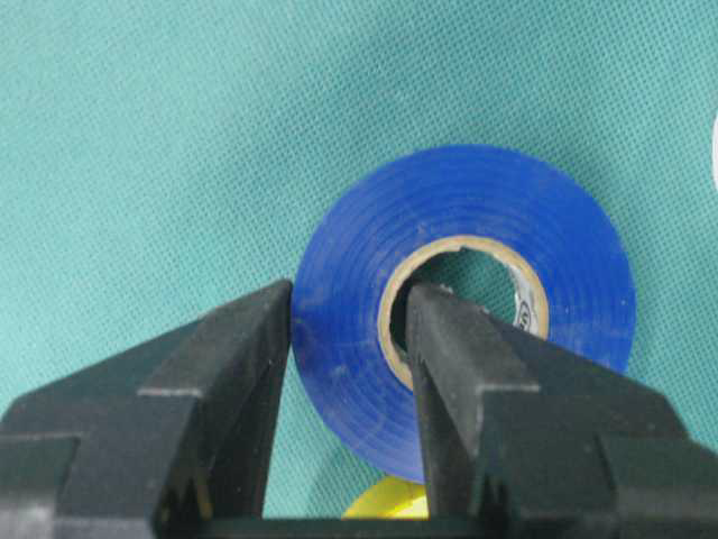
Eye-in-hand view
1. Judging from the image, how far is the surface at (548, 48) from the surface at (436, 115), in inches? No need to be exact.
1 inch
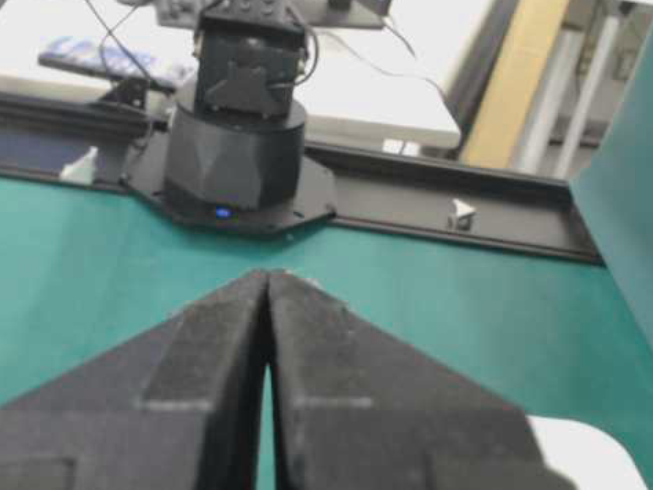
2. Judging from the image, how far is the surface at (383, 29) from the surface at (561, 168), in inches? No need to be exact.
45 inches
